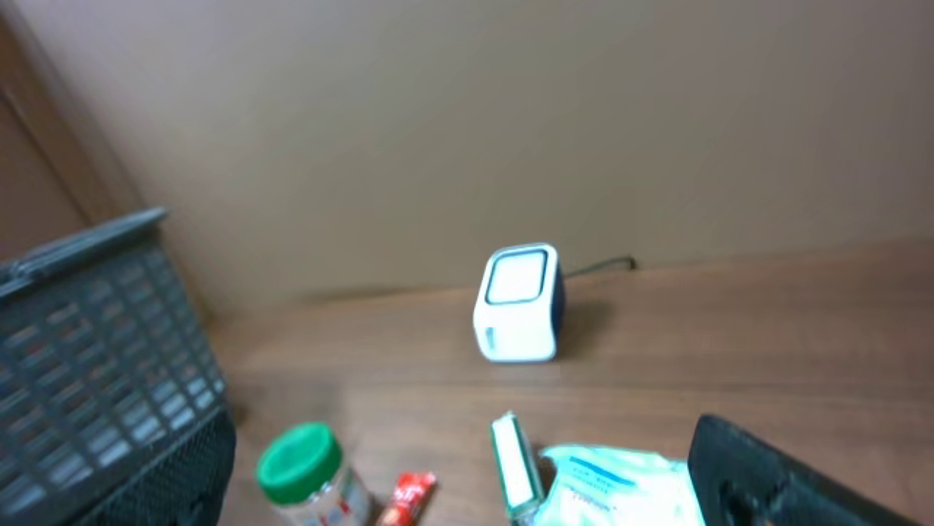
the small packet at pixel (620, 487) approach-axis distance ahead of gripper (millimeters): 151
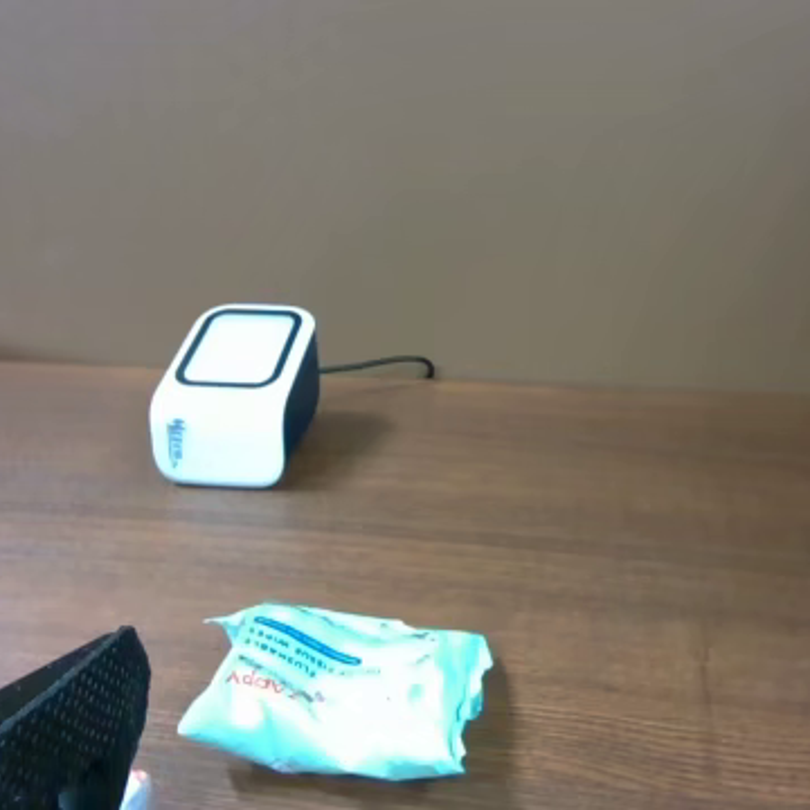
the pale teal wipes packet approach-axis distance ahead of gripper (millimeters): 141
